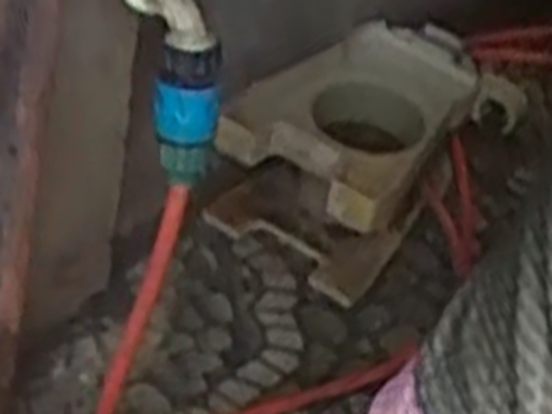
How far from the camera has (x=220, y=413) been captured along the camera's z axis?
0.970 meters

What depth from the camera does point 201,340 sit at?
1.019 metres

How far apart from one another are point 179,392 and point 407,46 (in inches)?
15.52

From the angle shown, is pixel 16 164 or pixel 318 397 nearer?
pixel 16 164

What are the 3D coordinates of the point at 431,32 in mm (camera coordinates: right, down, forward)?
(138, -156, 1165)

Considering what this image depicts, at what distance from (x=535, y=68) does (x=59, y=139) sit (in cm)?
72.2

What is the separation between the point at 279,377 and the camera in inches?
39.79

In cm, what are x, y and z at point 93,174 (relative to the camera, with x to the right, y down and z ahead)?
(-12.8, -2.2, 89.8)

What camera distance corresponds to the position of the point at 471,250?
3.821 ft

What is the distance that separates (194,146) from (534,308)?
0.406 m

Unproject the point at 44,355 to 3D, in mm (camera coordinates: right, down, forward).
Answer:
(-178, 115, 986)

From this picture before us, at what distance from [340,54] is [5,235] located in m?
0.467

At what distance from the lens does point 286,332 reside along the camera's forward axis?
104.9 centimetres

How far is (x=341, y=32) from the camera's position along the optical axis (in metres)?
1.143

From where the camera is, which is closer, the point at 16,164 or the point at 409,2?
the point at 16,164

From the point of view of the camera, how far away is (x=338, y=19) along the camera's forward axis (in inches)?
44.55

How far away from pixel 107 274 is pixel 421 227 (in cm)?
29.8

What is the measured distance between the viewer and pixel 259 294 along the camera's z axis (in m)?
1.069

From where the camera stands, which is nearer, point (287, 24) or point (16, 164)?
point (16, 164)

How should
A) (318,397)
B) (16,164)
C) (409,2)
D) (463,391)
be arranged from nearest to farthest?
(463,391) < (16,164) < (318,397) < (409,2)

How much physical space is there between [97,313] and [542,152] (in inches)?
19.39

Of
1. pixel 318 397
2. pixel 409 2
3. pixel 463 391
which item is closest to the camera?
pixel 463 391

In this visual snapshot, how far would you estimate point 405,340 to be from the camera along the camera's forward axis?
41.65 inches
